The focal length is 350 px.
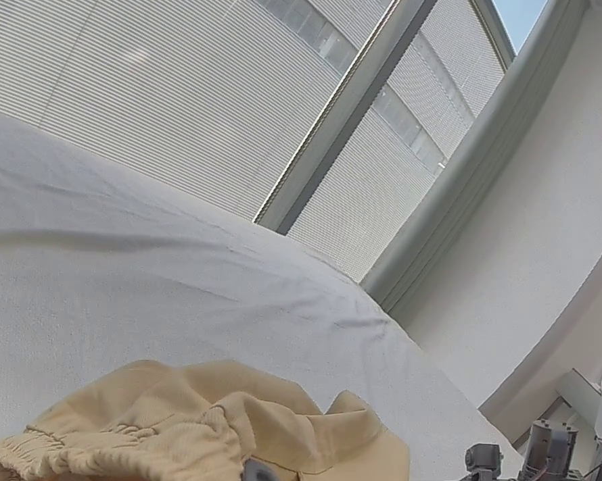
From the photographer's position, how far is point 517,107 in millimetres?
1931

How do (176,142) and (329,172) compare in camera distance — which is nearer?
(176,142)

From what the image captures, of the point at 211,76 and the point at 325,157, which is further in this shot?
the point at 325,157

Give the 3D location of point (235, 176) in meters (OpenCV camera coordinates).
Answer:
(-0.268, -0.273, 1.460)

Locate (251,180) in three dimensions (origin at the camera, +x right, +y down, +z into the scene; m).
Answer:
(-0.210, -0.265, 1.513)

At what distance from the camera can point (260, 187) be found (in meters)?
1.56

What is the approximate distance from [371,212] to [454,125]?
702 mm

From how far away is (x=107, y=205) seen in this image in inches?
25.67

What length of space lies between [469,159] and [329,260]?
0.98 meters

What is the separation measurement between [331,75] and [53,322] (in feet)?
4.90

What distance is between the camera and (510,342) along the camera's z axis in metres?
1.81

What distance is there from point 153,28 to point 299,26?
57.7 cm

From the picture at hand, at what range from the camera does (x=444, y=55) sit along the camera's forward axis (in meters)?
1.66

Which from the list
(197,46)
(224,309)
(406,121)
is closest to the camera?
(224,309)

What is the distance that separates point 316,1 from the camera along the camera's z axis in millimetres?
1291

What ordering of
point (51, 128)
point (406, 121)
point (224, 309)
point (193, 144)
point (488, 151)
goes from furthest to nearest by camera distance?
1. point (488, 151)
2. point (406, 121)
3. point (193, 144)
4. point (51, 128)
5. point (224, 309)

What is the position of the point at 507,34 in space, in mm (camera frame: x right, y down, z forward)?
(1278, -1239, 1874)

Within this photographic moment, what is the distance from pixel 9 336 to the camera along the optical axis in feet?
0.78

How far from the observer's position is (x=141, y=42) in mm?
1013

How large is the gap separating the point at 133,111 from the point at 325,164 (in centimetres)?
80.2

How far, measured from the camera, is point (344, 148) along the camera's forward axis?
1572mm

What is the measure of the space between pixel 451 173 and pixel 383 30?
2.696 ft
